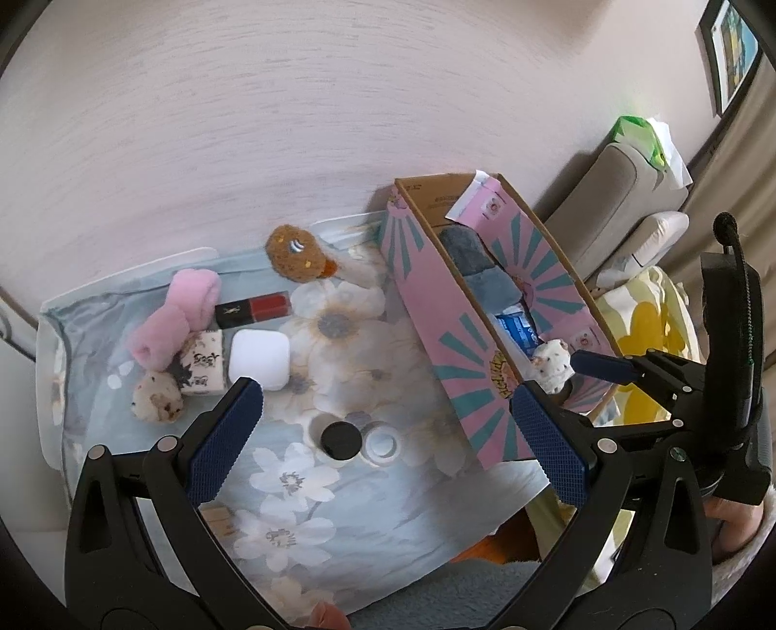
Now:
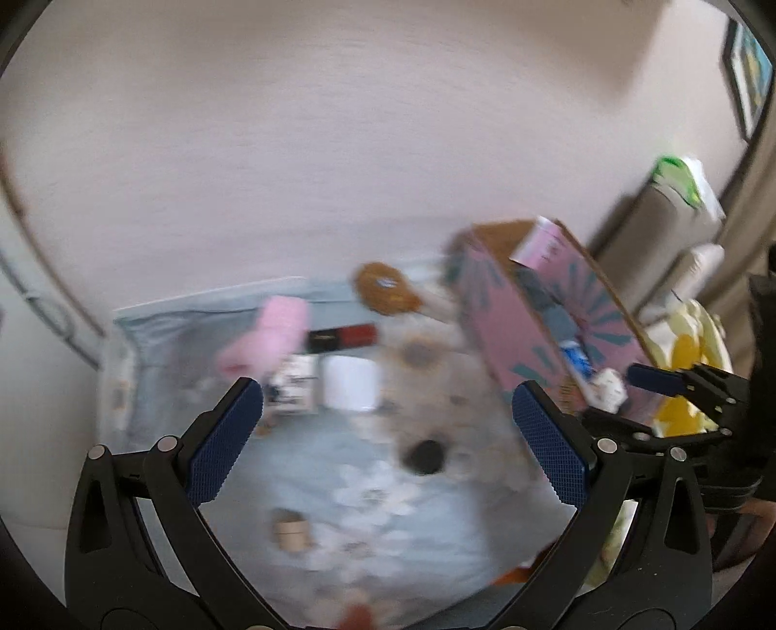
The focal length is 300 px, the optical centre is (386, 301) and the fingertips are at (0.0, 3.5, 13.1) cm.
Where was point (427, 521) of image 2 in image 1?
[350, 508]
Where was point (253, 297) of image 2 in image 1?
[163, 273]
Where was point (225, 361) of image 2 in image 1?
[136, 344]
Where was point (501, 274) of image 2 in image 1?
[425, 235]
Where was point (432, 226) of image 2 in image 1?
[350, 183]
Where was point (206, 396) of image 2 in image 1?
[126, 382]
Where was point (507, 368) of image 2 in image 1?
[434, 338]
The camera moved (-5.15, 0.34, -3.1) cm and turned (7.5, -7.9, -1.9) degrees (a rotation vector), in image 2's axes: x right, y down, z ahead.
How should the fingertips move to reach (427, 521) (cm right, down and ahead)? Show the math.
Same point in image 1: (350, 508)
Lens distortion: too large to triangulate
Depth ≈ 24.1 cm
Right of the camera ≈ 4.1 cm
Down from the camera ≈ 22.3 cm
From the fingertips = (right, down, depth) − fingertips = (4.1, 22.3, 24.1) − (0.0, 3.5, 13.1) = (4.1, 18.8, 11.0) cm
Would the fingertips close on that exact spot? no
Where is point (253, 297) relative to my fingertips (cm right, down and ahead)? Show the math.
Same point in image 1: (163, 273)
Lens distortion: too large to triangulate
Depth ≈ 33.1 cm
Right of the camera ≈ -15.8 cm
Down from the camera ≈ -0.4 cm
From the fingertips = (right, down, depth) − fingertips = (-15.8, -0.4, 33.1) − (0.0, 3.5, 13.1) = (-15.8, -3.9, 20.0) cm
Would the fingertips close on that exact spot? no
